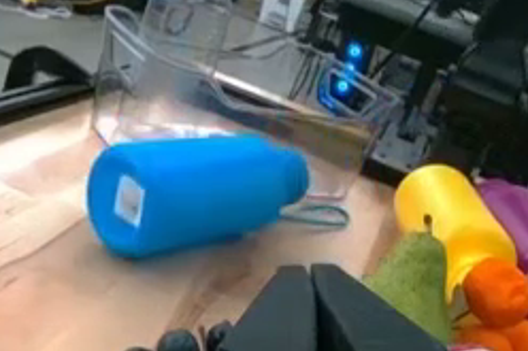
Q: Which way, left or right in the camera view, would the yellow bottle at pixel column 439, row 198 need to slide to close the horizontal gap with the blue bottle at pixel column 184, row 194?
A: left
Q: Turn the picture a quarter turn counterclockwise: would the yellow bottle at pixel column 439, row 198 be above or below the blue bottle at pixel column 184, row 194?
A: above
